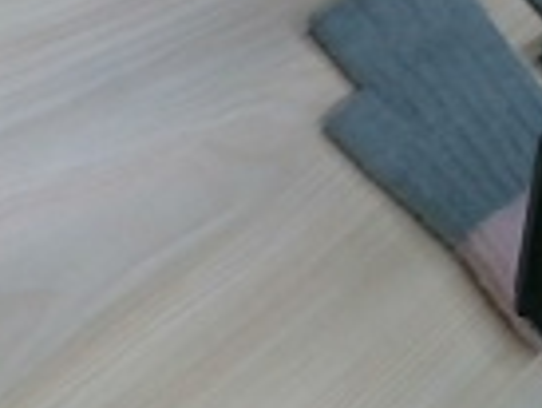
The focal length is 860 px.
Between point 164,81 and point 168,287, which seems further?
point 164,81

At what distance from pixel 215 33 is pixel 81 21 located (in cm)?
5.3

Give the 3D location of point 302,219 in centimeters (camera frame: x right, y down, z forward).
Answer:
(1.0, 0.5, 30.3)

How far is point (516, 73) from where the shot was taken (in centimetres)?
36.8

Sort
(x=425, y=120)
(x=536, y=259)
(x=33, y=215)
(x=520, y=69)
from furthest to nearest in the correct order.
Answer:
1. (x=520, y=69)
2. (x=425, y=120)
3. (x=33, y=215)
4. (x=536, y=259)

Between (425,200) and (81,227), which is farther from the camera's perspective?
(425,200)

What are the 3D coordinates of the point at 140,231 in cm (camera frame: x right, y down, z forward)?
(-4.2, 0.9, 27.4)

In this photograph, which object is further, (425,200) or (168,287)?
(425,200)

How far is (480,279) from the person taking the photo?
1.029 ft

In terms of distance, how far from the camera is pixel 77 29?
29.7cm

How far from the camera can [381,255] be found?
1.020 feet

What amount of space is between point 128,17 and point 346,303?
12.8cm

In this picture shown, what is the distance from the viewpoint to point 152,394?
0.253 meters

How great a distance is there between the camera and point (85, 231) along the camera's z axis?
266 millimetres

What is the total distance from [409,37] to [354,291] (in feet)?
0.376

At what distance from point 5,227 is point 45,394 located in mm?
51

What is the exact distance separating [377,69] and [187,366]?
144 millimetres

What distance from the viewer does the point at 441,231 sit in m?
0.316

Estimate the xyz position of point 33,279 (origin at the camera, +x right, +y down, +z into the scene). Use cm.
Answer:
(-7.1, 2.2, 25.2)

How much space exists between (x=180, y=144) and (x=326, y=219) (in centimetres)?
5.8

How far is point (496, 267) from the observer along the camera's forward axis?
0.309m

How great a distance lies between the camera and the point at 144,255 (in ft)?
0.889

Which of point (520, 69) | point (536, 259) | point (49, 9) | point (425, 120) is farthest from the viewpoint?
point (520, 69)
